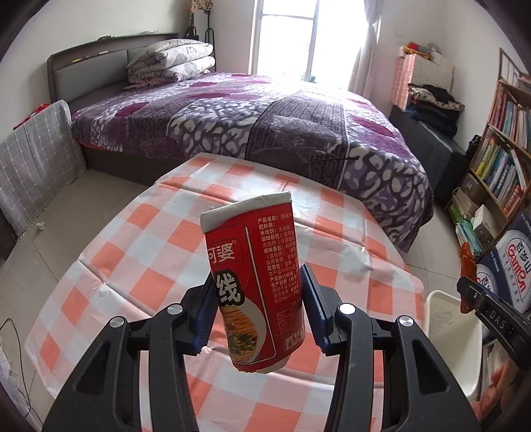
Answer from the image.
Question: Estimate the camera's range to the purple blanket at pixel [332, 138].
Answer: 48.3 centimetres

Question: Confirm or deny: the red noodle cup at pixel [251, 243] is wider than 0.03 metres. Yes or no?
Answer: yes

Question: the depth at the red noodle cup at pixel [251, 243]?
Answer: 9.2 centimetres

